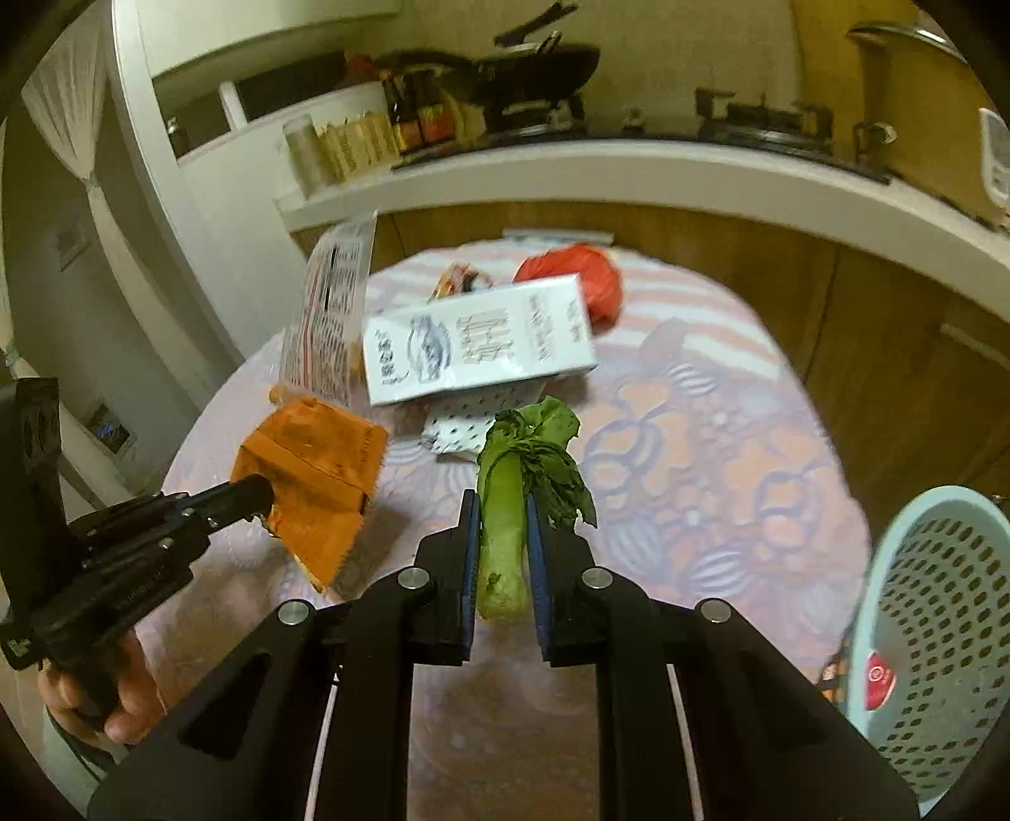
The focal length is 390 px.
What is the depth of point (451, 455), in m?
0.23
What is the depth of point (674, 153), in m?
0.26
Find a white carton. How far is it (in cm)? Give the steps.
Location: (479, 341)
Edge pixels: (364, 359), (589, 320)
Size in pixels = √((589 − 364)² + (359 − 320)²) = 228 px
Actual size ≈ 13.2 cm
Distance from the camera = focal length × actual size ÷ size in pixels = 390 × 13.2 ÷ 228 = 22.6 cm
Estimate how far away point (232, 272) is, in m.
0.67
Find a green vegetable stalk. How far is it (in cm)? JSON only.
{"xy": [505, 505], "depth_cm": 11.2}
